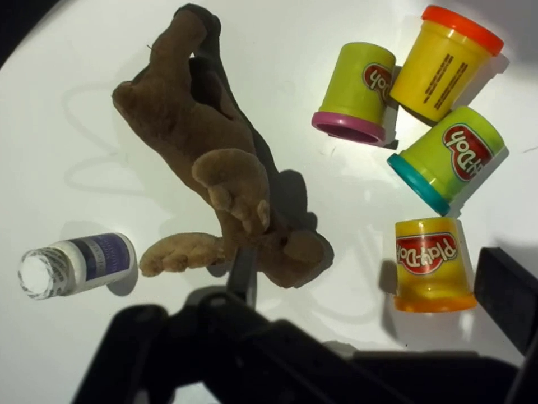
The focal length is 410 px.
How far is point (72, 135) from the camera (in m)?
0.410
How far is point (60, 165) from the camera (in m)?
0.419
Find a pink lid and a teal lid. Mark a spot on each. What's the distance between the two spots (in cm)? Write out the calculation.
Pink lid: at (348, 125), depth ≈ 25.5 cm
Teal lid: at (418, 184), depth ≈ 24.0 cm
Offset in the image plane ≈ 5.4 cm
Depth offset = 25.5 - 24.0 = 1.5 cm
Distance = √(offset in the image plane² + depth offset²) = √(5.4² + 1.5²) = 5.6 cm
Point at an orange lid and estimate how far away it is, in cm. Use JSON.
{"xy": [435, 303], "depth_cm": 24.2}
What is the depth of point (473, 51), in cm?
23.2
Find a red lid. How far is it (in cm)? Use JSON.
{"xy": [463, 27], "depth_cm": 22.7}
